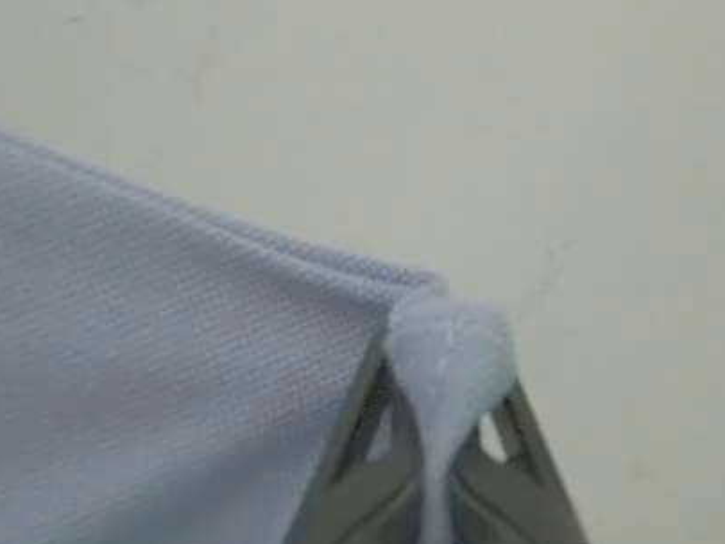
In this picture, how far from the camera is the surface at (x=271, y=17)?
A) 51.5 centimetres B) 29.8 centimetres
A)
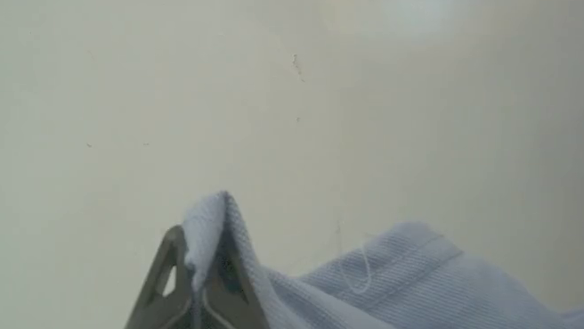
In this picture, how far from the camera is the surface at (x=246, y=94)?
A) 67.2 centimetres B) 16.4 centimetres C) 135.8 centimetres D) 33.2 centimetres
A)
